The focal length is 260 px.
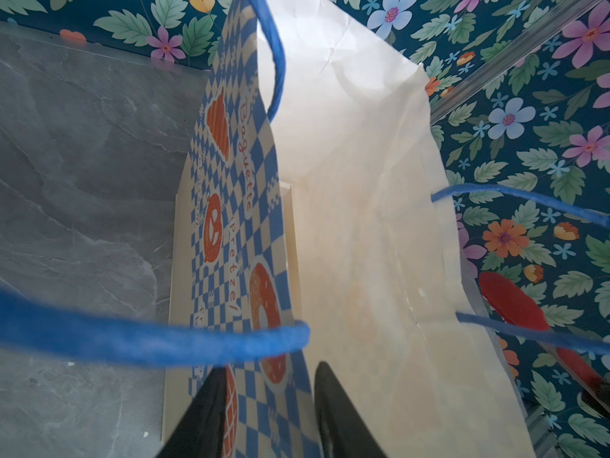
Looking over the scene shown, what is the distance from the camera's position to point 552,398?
25.46 inches

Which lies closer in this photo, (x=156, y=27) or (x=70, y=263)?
(x=70, y=263)

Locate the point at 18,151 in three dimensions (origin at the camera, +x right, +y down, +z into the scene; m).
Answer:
(-0.340, -0.086, 0.261)

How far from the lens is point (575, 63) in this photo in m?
0.592

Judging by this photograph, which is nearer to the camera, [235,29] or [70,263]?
[235,29]

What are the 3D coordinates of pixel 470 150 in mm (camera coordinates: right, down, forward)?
(435, -197, 746)

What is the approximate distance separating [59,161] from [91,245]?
109 mm

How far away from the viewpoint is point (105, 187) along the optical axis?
0.300m

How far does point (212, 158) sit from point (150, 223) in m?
0.213

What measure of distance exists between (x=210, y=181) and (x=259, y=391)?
12.4cm

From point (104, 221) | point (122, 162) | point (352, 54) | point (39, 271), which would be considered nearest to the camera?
point (352, 54)

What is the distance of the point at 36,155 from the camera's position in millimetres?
270

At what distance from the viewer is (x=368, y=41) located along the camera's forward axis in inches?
7.18

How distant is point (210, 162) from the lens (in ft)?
0.560

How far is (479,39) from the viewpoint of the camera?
1.999 ft

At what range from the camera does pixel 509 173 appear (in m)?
0.685

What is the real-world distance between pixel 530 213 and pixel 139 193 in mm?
814
